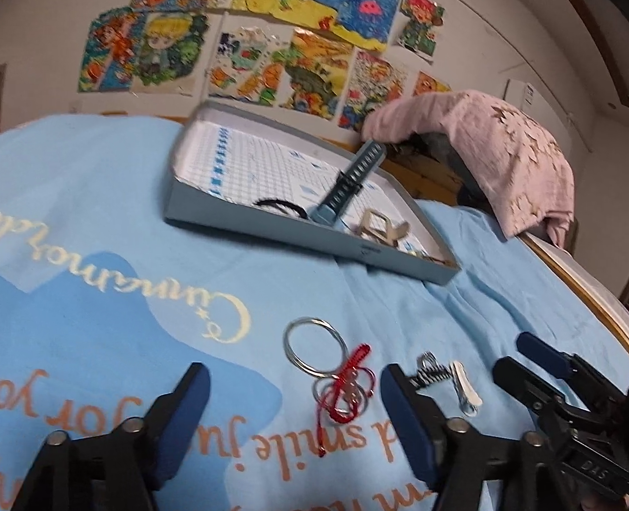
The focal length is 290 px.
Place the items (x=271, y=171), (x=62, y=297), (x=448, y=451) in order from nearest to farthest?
(x=448, y=451) → (x=62, y=297) → (x=271, y=171)

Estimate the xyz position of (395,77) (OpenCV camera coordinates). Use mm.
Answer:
(367, -805, 1075)

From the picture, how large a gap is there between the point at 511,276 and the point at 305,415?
16.10 inches

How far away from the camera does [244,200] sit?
0.869 feet

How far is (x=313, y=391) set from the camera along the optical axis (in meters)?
0.15

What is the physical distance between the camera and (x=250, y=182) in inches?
11.36

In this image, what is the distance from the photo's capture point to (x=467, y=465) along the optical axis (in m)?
0.05

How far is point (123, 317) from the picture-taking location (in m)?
0.12

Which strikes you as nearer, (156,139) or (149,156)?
(149,156)

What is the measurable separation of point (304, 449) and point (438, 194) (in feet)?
2.87

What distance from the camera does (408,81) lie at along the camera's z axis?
109.8 centimetres

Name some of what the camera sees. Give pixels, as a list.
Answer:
- red cord [337,379]

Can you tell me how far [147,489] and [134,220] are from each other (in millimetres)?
191

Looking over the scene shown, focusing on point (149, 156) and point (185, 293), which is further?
point (149, 156)

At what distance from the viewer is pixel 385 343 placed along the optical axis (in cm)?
20.4

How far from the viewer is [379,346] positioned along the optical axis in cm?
19.9

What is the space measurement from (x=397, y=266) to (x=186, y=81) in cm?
104.5

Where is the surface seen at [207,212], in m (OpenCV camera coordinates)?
(-0.080, -0.034, 0.205)
